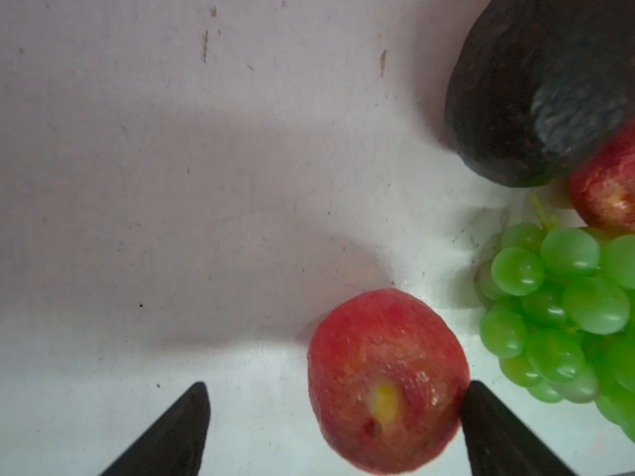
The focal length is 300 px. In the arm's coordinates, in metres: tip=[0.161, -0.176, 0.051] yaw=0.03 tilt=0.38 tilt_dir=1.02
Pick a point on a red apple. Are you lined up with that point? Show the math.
Red apple: pixel (384, 380)
Where the gripper would land: (329, 403)
Offset right in the picture ≈ 0.016 m
Offset up in the picture ≈ 0.009 m
Picture right, in the arm's axes = (cos(yaw), sin(yaw)) = (cos(0.03), sin(0.03)) = (1.000, 0.030)
Picture up, in the arm's axes = (-sin(yaw), cos(yaw)) = (-0.030, 1.000)
Move = offset right · picture right + offset up · picture up = 0.016 · (1.000, 0.030) + 0.009 · (-0.030, 1.000) = (0.016, 0.009) m
New position = tip + move = (0.161, -0.176) + (0.016, 0.009) = (0.177, -0.167) m
Length of the move = √(0.016² + 0.009²) = 0.018 m
Lined up (within 0.02 m)? 0.018 < 0.02, so yes
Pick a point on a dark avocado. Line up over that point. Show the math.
Dark avocado: pixel (552, 72)
Where the gripper would land: (329, 403)
Offset right in the picture ≈ 0.060 m
Offset up in the picture ≈ 0.092 m
Picture right, in the arm's axes = (cos(yaw), sin(yaw)) = (cos(0.03), sin(0.03)) = (1.000, 0.030)
Picture up, in the arm's axes = (-sin(yaw), cos(yaw)) = (-0.030, 1.000)
Move = offset right · picture right + offset up · picture up = 0.060 · (1.000, 0.030) + 0.092 · (-0.030, 1.000) = (0.057, 0.094) m
New position = tip + move = (0.161, -0.176) + (0.057, 0.094) = (0.218, -0.082) m
Length of the move = √(0.057² + 0.094²) = 0.110 m
Already lined up (within 0.02 m)? 0.110 ≥ 0.02, so no
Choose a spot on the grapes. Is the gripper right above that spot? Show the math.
Grapes: pixel (598, 320)
Where the gripper would land: (329, 403)
Offset right in the picture ≈ 0.094 m
Offset up in the picture ≈ 0.020 m
Picture right, in the arm's axes = (cos(yaw), sin(yaw)) = (cos(0.03), sin(0.03)) = (1.000, 0.030)
Picture up, in the arm's axes = (-sin(yaw), cos(yaw)) = (-0.030, 1.000)
Move = offset right · picture right + offset up · picture up = 0.094 · (1.000, 0.030) + 0.020 · (-0.030, 1.000) = (0.093, 0.023) m
New position = tip + move = (0.161, -0.176) + (0.093, 0.023) = (0.254, -0.153) m
Length of the move = √(0.093² + 0.023²) = 0.096 m
Lined up (within 0.02 m)? 0.096 ≥ 0.02, so no
